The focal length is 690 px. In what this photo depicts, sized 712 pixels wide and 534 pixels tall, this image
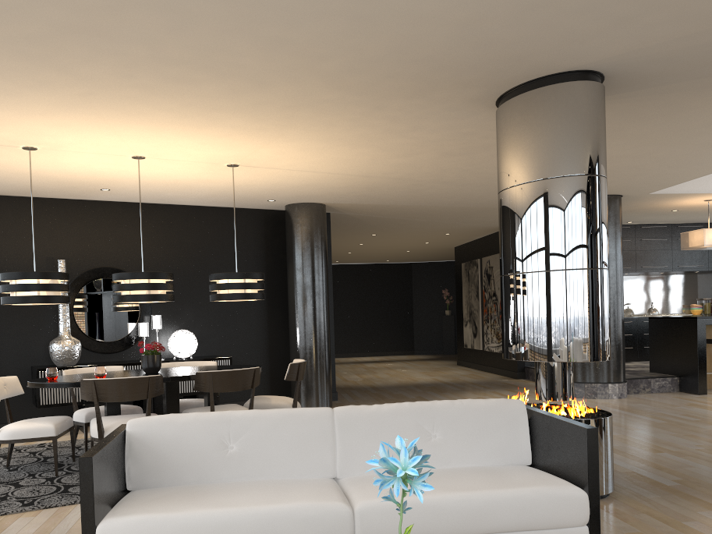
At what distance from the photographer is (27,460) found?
608 centimetres

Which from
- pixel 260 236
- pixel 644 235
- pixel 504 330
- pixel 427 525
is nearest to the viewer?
pixel 427 525

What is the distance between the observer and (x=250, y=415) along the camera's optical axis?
125 inches

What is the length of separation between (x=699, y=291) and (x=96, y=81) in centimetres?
1245

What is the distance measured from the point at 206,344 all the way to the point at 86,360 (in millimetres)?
1501

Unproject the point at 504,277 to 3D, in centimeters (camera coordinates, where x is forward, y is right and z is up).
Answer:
(487, 104, -8)

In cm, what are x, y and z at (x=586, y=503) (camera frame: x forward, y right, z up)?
(272, 93, -96)

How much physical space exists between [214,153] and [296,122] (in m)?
1.22

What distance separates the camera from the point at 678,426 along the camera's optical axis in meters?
6.93

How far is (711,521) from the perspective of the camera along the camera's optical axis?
3818mm

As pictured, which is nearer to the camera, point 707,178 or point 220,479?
point 220,479

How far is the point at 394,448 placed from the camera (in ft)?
4.53

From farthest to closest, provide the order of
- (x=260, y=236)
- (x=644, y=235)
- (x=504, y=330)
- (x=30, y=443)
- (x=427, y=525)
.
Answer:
(x=644, y=235) → (x=260, y=236) → (x=30, y=443) → (x=504, y=330) → (x=427, y=525)

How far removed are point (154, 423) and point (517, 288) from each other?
263 centimetres

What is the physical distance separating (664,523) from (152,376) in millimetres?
3829

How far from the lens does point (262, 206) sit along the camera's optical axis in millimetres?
9327

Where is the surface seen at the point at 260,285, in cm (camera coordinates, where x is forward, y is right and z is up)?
(661, -92, -18)

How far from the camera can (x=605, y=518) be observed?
3934 millimetres

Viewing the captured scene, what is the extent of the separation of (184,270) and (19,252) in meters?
1.93

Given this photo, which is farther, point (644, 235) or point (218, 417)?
point (644, 235)

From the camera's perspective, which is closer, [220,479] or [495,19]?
[220,479]

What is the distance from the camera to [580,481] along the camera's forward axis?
2806 millimetres

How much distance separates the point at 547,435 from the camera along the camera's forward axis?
10.3 ft
